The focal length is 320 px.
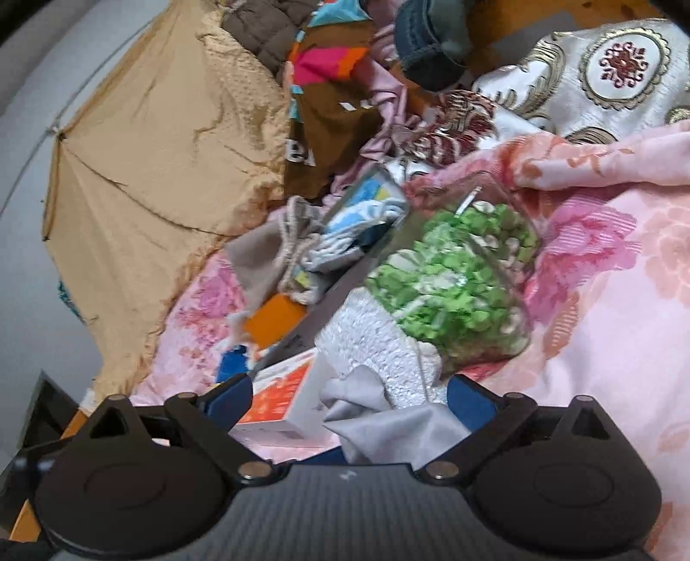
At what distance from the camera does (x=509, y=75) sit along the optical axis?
0.202 meters

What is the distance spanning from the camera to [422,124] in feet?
1.309

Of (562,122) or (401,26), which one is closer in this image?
(562,122)

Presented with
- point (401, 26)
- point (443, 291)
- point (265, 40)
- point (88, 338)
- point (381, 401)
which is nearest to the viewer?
point (381, 401)

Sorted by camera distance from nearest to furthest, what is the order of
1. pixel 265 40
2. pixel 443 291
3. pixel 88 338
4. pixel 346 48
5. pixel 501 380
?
1. pixel 501 380
2. pixel 443 291
3. pixel 346 48
4. pixel 265 40
5. pixel 88 338

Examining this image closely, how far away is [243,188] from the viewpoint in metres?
0.745

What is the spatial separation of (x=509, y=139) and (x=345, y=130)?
358mm

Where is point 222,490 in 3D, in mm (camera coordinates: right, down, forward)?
(-23, 35, 47)

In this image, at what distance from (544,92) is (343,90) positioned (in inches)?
16.41

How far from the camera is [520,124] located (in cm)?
19.7

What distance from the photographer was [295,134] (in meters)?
0.661

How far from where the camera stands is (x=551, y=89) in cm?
16.7

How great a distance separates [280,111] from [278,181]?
0.192 m

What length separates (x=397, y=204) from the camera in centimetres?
29.3

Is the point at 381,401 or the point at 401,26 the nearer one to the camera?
the point at 381,401

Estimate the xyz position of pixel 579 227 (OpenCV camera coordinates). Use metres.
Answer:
(0.131, -0.041, 0.144)

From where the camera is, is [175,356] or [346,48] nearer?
[346,48]

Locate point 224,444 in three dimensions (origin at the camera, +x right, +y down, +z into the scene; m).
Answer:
(-0.028, 0.033, 0.063)

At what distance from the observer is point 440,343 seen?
190 mm

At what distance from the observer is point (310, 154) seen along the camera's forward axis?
27.07 inches

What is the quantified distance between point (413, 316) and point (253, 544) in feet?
0.590

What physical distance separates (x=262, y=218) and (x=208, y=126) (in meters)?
0.512

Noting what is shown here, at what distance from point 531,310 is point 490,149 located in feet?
0.450
